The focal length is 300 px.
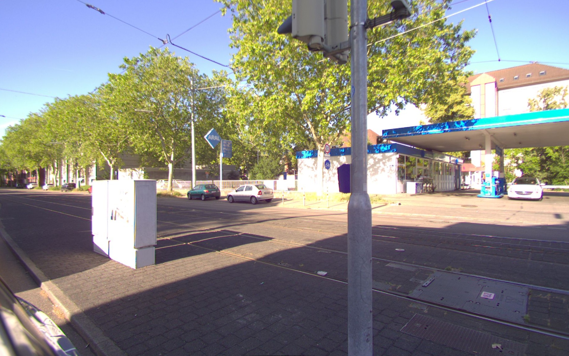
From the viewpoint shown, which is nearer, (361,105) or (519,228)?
(361,105)

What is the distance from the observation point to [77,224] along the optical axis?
9921 millimetres

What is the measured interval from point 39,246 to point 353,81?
303 inches

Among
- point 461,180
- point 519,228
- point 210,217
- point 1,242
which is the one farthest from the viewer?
point 461,180

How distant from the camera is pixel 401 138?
77.3ft

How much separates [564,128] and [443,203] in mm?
10454

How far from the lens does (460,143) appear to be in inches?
1051

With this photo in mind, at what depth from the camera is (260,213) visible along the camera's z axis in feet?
42.9

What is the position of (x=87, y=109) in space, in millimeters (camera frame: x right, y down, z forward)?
(-26786, -9108, 41082)

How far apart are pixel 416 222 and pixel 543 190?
46.4ft

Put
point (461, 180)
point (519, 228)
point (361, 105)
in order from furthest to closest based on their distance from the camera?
point (461, 180), point (519, 228), point (361, 105)

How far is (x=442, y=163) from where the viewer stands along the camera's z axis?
110ft

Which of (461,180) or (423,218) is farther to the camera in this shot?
(461,180)

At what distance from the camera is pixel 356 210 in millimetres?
16263

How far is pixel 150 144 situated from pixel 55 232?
1002 inches

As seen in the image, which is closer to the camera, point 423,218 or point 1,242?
point 1,242

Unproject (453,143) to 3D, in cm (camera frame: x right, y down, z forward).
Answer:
(1581, -294, 2697)

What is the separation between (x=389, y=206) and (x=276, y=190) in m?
10.8

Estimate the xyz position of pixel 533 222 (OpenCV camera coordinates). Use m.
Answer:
(9.46, 1.64, 11.04)

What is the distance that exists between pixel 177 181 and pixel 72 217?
106ft

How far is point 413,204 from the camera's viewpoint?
1750cm

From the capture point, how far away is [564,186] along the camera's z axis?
120ft

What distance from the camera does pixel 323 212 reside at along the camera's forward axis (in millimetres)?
15025
